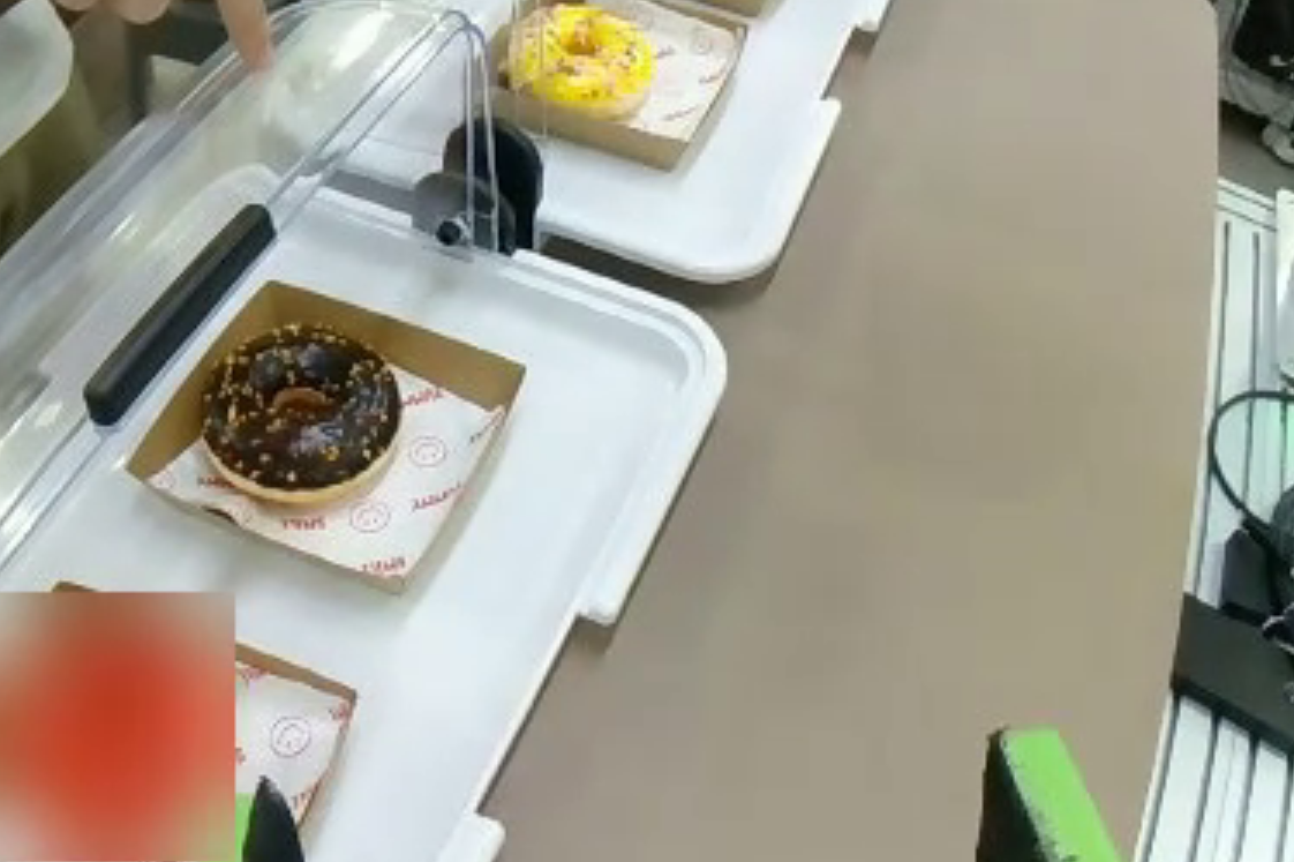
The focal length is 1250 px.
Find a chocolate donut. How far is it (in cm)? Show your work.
Location: (299, 406)
Edge pixels: (202, 410), (403, 410)
Size in pixels = 403 − 202 = 201 px
Real size ≈ 9.3 cm
Distance from the camera = focal length × real size / size in pixels = 1250 × 9.3 / 201 = 57.8 cm
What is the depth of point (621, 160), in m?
0.710
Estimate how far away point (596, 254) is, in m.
0.678
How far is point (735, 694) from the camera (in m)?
0.523
